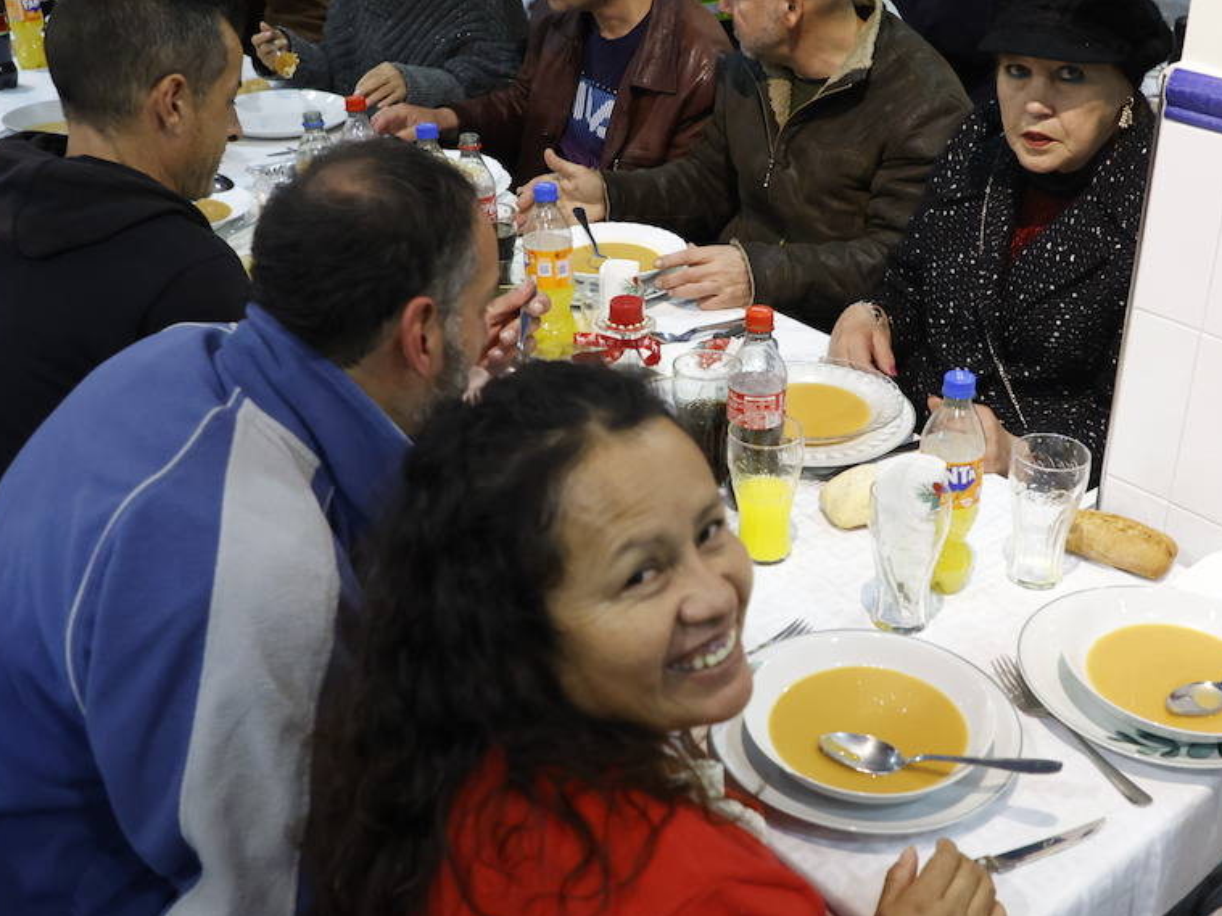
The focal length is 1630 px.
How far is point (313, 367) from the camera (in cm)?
124.8
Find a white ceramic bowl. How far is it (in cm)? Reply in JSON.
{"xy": [1180, 612], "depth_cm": 142.0}
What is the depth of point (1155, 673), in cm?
134.5
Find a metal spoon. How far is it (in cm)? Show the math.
Pixel: (894, 759)
Opposite edges: (818, 747), (1056, 770)
Apparent size = sqrt((1056 - 818)^2 + (770 - 747)^2) = 239 px
Physical size: about 18.2 cm
Distance = focal length * physical size / apparent size = 1630 * 18.2 / 239 = 124.1 cm
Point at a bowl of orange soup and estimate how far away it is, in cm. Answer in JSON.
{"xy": [1168, 657], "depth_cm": 136.5}
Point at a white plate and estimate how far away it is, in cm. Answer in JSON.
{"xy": [1143, 739], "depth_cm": 128.2}
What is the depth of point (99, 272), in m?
1.620
